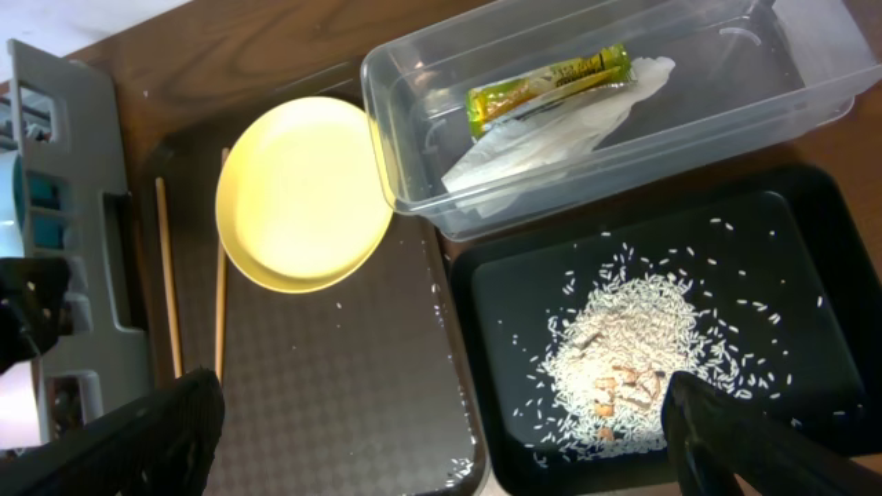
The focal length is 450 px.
Along the direction of approach, how far does the black tray at pixel (804, 263) lie ahead of the tips? Use cm. Answer in JSON.

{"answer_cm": 21.8}

Move the jaws to point at the yellow-green wrapper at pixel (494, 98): how far each way? Use cm. Answer in JSON. Count right and down as positive.

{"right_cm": 4.6, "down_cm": -2.8}

How far past the fingertips, in the pointing direction, is the yellow-green wrapper? Use cm. Answer in JSON.

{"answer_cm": 32.2}

What direction, left or right, puts the gripper in line with the black tray at pixel (804, 263)? Answer in JSON.

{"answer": "right"}

